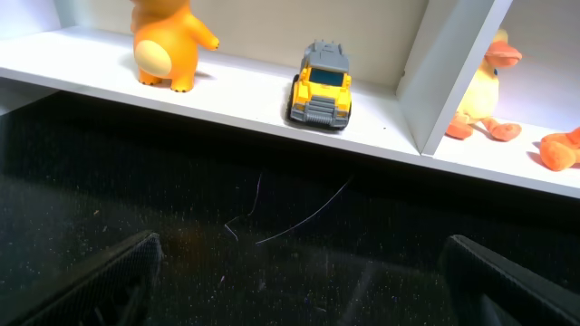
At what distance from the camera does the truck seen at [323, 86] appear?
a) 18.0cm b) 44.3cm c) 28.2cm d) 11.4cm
c) 28.2cm
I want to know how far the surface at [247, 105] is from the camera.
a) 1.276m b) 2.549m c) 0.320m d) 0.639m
c) 0.320m
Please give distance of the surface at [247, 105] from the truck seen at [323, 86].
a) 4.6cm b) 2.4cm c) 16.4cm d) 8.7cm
d) 8.7cm
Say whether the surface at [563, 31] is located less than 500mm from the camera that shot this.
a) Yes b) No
a) Yes
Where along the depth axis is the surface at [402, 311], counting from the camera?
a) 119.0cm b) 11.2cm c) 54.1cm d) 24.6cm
d) 24.6cm
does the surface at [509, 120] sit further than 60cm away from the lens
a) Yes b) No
b) No
